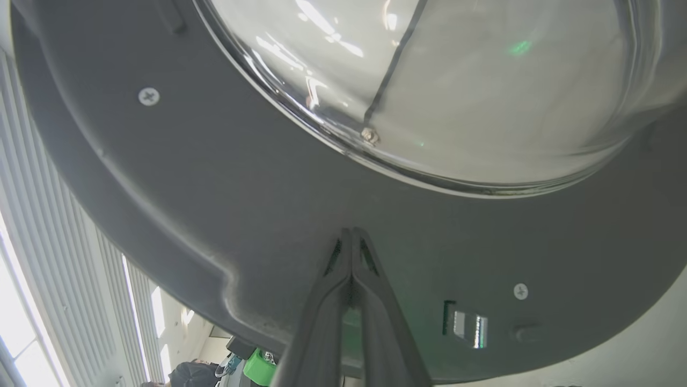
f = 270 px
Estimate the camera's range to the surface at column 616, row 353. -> 37.2 cm.
